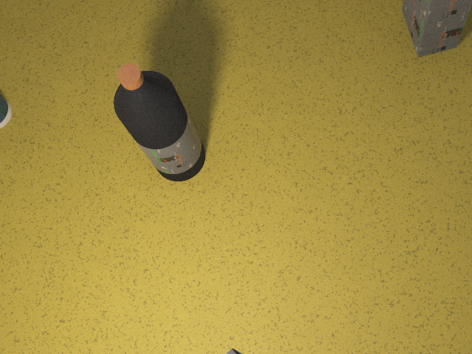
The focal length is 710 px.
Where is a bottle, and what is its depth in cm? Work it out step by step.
Position in the image: (158, 122)
Edges: (131, 134), (184, 108)
Size in the image = √((184 - 131)² + (134 - 108)²) = 59 px
Physical size ≈ 8.5 cm
Distance = focal length × physical size / size in the image = 710 × 8.5 / 59 = 102.3 cm
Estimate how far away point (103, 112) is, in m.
1.235
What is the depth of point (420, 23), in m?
1.119
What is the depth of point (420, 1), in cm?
108.6
